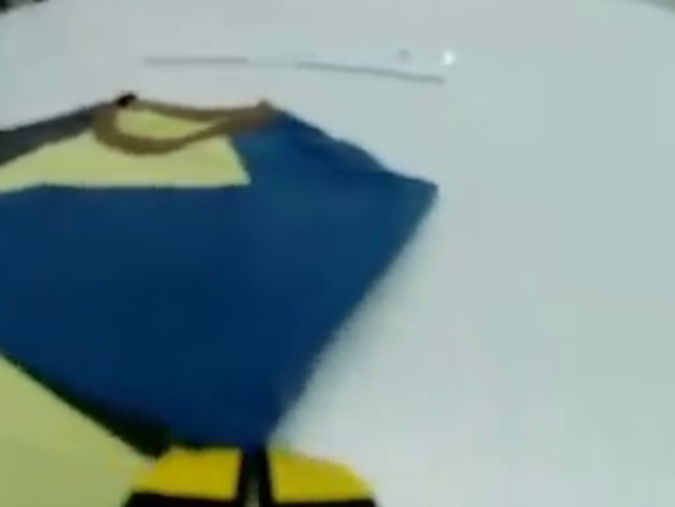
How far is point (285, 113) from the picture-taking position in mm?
267

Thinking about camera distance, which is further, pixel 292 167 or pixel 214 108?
pixel 214 108

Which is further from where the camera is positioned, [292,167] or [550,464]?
[292,167]

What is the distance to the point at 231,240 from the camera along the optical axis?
0.613ft

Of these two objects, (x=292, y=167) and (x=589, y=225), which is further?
(x=292, y=167)

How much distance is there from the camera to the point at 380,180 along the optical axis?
0.703 ft

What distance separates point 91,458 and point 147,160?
0.177 metres

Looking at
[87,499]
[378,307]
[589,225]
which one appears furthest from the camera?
[589,225]

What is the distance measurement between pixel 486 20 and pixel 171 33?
364mm

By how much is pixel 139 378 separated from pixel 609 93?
373mm

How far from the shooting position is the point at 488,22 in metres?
0.431

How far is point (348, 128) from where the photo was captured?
0.264 m

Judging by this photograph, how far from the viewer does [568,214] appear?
20.1cm

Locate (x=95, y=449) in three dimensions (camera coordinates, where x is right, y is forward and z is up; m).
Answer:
(-0.074, 0.121, -0.065)

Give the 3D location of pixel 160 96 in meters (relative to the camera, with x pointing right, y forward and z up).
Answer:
(-0.136, 0.322, 0.125)

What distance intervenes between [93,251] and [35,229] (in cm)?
4.7

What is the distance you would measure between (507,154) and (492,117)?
0.044 m

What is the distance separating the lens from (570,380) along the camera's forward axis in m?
0.139

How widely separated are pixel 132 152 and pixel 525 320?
0.760 feet

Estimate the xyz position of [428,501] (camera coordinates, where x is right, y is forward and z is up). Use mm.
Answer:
(29, 114, -70)

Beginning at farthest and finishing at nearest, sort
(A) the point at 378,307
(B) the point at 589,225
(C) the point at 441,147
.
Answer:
(C) the point at 441,147, (B) the point at 589,225, (A) the point at 378,307

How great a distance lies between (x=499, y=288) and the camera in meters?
0.170

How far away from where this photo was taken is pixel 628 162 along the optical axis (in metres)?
0.234
